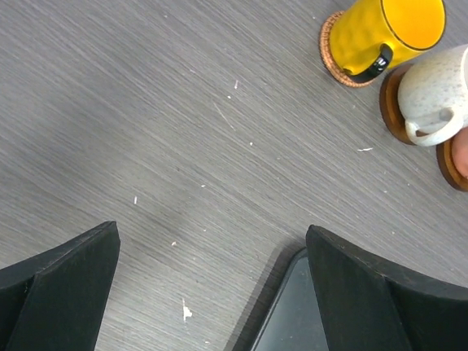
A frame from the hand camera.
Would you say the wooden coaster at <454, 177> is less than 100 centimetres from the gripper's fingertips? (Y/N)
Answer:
Y
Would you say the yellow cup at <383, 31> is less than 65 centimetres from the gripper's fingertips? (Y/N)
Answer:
Y
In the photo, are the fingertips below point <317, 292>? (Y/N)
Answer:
N
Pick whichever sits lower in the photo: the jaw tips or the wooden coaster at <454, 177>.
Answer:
the jaw tips
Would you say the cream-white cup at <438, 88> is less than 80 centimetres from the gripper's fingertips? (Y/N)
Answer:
Y
